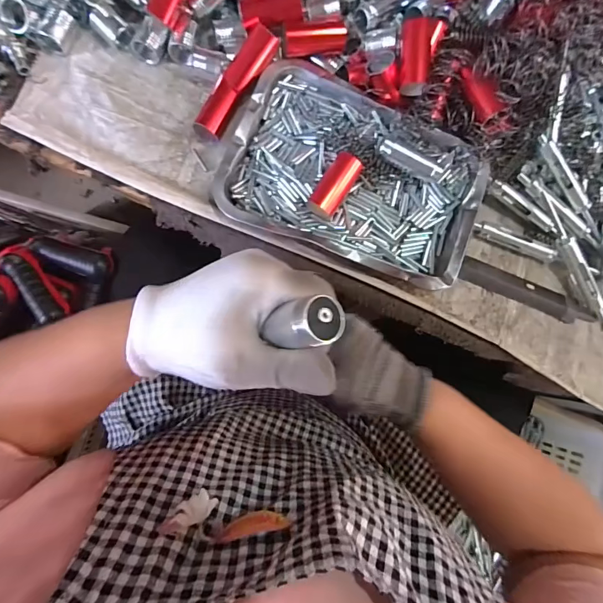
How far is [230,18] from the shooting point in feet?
1.411

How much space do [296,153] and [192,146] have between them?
110 mm

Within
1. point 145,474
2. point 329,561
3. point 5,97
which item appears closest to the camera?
point 329,561

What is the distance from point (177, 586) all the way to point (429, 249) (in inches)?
13.95

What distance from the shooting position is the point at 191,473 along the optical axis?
0.260 m

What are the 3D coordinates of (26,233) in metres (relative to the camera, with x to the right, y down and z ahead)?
(-0.531, -0.131, 0.760)

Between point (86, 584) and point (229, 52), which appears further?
point (229, 52)

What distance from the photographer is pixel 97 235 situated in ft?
2.573

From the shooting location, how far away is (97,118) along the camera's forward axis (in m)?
0.406

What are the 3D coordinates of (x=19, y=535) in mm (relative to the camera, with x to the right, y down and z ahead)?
(-135, 112, 189)

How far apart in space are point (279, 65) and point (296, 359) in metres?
0.341

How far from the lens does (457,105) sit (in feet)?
1.356

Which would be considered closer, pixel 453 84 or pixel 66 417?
pixel 66 417

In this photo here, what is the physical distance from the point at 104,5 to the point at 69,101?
101 mm

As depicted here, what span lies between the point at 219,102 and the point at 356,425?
421 mm

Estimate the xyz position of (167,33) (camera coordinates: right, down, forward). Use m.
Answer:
(-0.140, -0.279, 0.411)

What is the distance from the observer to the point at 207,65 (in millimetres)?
403

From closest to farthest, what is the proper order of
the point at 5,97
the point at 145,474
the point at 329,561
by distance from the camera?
the point at 329,561 → the point at 145,474 → the point at 5,97

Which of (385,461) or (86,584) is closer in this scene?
(86,584)

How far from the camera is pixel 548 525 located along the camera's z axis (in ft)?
1.000

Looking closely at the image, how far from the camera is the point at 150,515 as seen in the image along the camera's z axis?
220 mm

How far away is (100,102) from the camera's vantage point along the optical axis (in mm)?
407

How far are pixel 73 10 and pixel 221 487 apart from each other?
47.7cm
